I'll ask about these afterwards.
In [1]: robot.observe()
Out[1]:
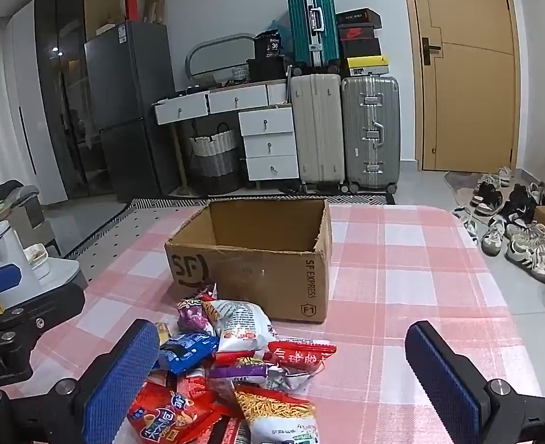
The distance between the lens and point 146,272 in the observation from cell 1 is two feet.
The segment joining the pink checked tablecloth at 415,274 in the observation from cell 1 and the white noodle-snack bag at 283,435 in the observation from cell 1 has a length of one foot.
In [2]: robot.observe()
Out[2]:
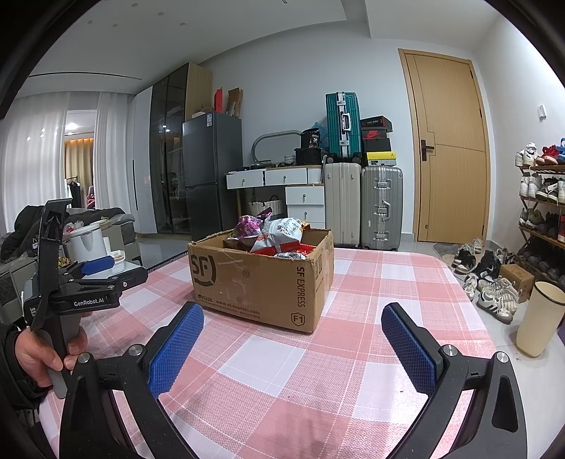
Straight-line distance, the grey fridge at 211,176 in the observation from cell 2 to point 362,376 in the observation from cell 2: nine feet.
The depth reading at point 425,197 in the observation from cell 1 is seven feet.
